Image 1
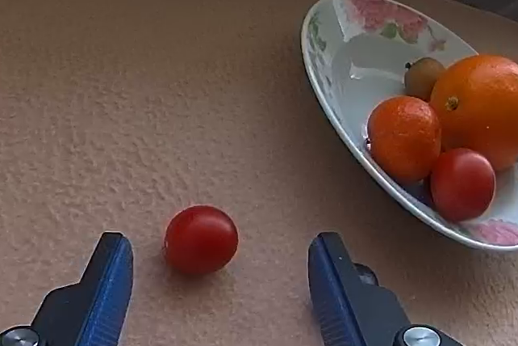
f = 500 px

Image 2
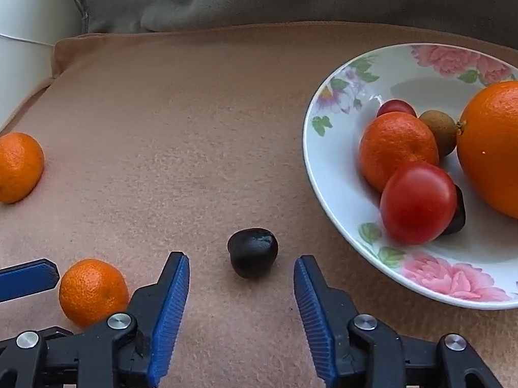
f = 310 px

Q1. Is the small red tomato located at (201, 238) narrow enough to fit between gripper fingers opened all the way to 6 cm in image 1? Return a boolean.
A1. true

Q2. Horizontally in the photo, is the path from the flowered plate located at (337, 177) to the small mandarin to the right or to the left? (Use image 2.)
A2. left

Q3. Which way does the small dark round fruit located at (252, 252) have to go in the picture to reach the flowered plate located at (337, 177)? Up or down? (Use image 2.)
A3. up

